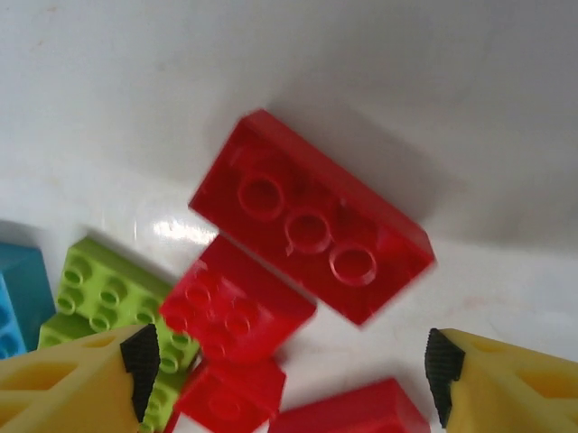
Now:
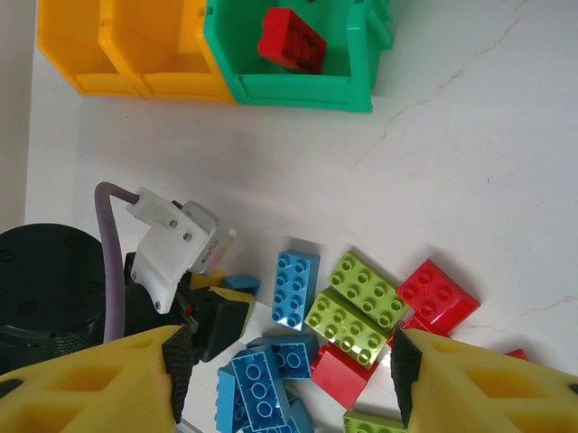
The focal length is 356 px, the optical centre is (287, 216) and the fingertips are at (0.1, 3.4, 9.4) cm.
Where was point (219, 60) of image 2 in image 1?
out of view
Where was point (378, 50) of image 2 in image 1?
out of view
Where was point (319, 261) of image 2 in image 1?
[41, 256]
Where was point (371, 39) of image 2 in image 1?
out of view
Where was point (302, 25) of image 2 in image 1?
out of view
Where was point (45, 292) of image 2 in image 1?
out of view
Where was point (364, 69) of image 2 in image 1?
out of view
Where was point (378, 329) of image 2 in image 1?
[163, 378]
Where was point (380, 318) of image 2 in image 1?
[162, 359]
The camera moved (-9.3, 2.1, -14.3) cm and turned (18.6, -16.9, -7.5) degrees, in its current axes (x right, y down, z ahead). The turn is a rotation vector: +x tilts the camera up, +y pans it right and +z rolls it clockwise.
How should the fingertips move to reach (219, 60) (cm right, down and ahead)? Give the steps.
Same point in image 1: out of view, so can't triangulate
Depth ≈ 27.3 cm
Right of the camera = (x - centre x) * depth / focal length = (219 - 287) * 27.3 / 356 = -5.2 cm
Down from the camera = (y - centre y) * depth / focal length = (60 - 216) * 27.3 / 356 = -12.0 cm
From the fingertips = (right, down, depth) - fingertips = (-5.2, -12.0, 27.3) - (0.1, 3.4, 9.4) = (-5.3, -15.4, 17.9) cm
Between the fingers? no
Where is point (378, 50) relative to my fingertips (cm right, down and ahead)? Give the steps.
Same point in image 1: out of view, so can't triangulate
Depth ≈ 26.1 cm
Right of the camera ≈ 6.8 cm
Down from the camera ≈ -12.3 cm
From the fingertips = (right, down, depth) - fingertips = (6.8, -12.3, 26.1) - (0.1, 3.4, 9.4) = (6.7, -15.7, 16.7) cm
Between the fingers? no
